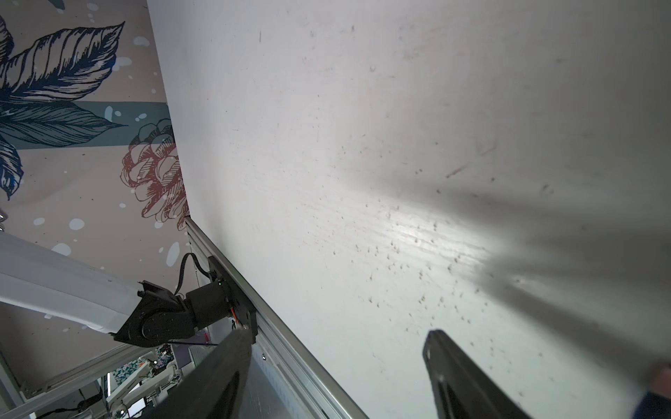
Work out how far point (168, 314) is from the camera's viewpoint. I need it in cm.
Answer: ~33.0cm
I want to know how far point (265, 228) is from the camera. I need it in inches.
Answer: ~10.7in
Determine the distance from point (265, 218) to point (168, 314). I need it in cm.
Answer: ~21.1cm
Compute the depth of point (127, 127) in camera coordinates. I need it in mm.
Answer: ~508mm
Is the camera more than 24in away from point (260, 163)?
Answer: no
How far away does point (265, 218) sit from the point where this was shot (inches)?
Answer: ~10.5in
